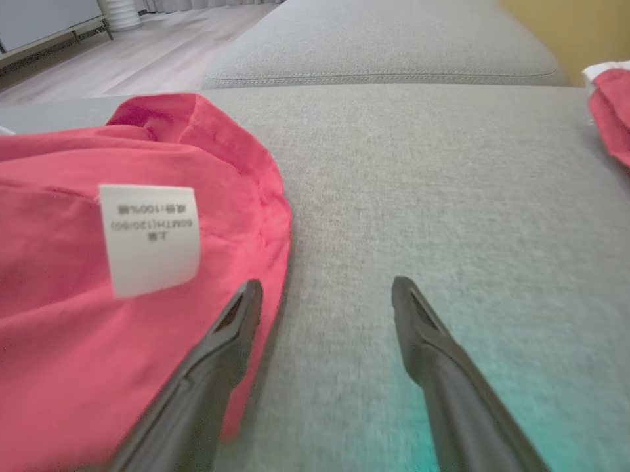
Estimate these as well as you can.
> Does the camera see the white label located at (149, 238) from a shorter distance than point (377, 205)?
Yes
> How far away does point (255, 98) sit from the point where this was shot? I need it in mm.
Roughly 282 mm
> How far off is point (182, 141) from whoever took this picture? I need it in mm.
Roughly 180 mm
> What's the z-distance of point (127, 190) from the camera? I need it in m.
Roughly 0.094 m
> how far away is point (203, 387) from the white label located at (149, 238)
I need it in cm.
Roughly 5.1 cm
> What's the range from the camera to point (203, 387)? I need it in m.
Roughly 0.066 m
